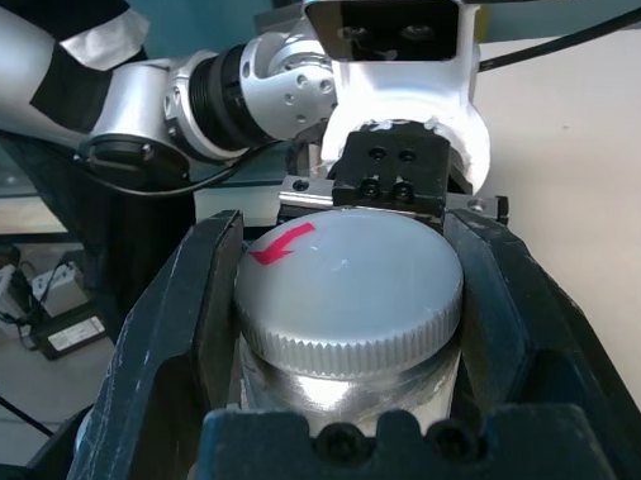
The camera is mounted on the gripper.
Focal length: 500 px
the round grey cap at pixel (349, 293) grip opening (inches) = 1.9
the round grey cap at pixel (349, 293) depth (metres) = 0.108
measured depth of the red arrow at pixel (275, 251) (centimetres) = 12.1
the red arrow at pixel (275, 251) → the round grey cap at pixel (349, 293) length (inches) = 0.9
